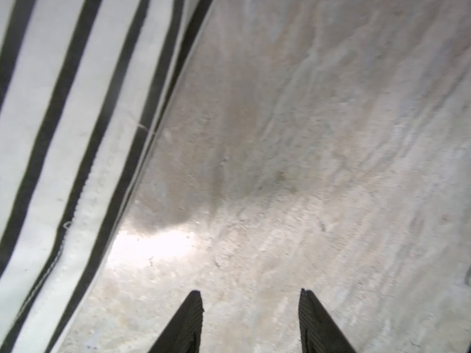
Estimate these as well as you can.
Which way, and how far, should the hand shift sideways to be centered on the striped cloth near (54, 61), in cm? Tell me briefly.
=> For the striped cloth near (54, 61): 7.8 centimeters left.
What up/down adjustment of the end effector, in its own frame, centers it on the striped cloth near (54, 61), in cm? Tell me briefly.
=> It's 8.6 centimeters up.
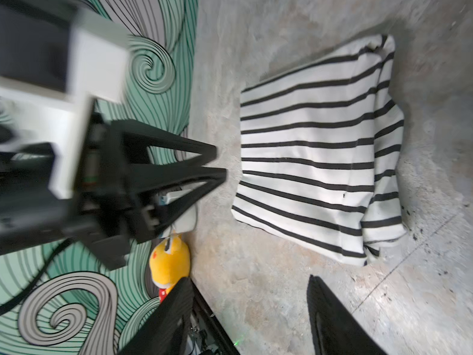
Which way, and how far, should the hand shift sideways to be centered on the yellow toy near (169, 261), in cm? Tell me briefly.
=> For the yellow toy near (169, 261): 16.6 centimeters left.
What up/down adjustment of the end effector, in its own frame, centers it on the striped cloth near (323, 119), in cm? Tell me briefly.
=> It's 3.7 centimeters up.
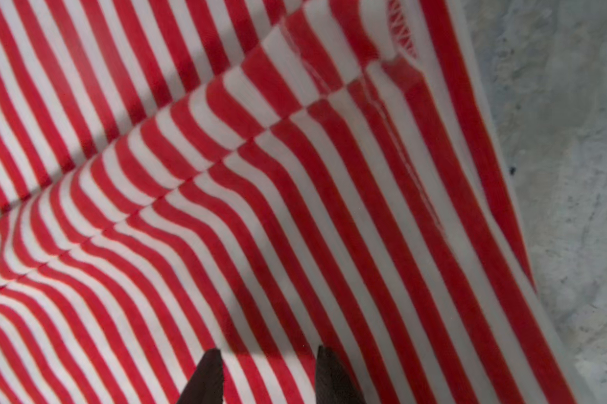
Which way, and how far, should the hand shift sideways to be centered on the striped cloth near (138, 143), in cm? Tell me briefly.
=> For the striped cloth near (138, 143): 3.2 centimeters left.
What up/down adjustment of the end effector, in its own frame, centers it on the striped cloth near (138, 143), in cm? Tell me briefly.
=> It's 5.7 centimeters up.
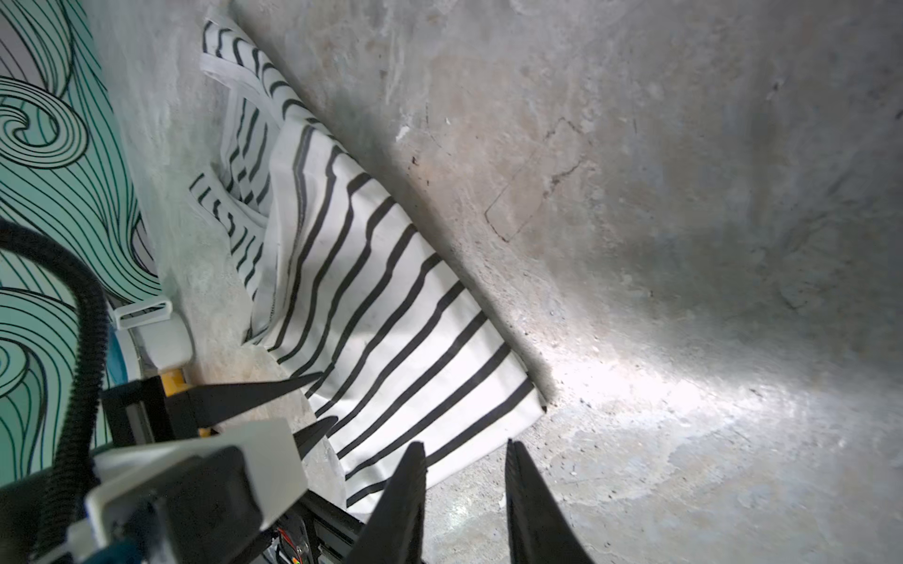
Which way, and how far, should the hand shift sideways to be centered on the striped cloth near (365, 312), in cm? Tell me briefly.
=> For the striped cloth near (365, 312): 6.2 centimeters left.
